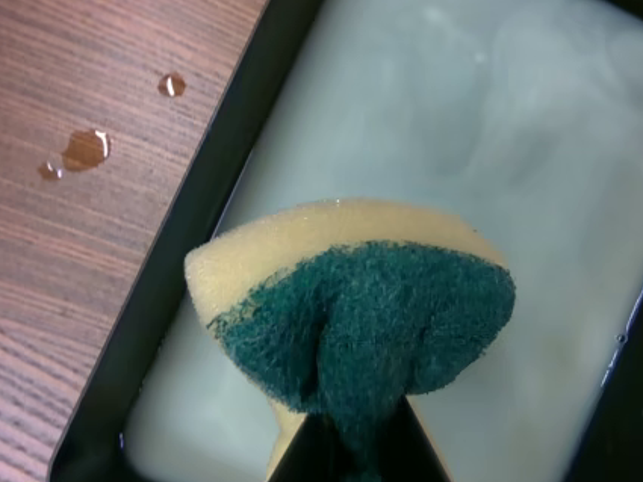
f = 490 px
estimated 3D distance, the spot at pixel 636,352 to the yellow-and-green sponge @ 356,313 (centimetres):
17
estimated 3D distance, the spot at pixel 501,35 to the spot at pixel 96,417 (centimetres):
21
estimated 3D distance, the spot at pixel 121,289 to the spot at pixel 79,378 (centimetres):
4
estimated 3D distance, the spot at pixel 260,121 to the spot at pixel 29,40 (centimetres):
10
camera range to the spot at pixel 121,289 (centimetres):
20
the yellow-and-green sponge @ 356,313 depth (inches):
3
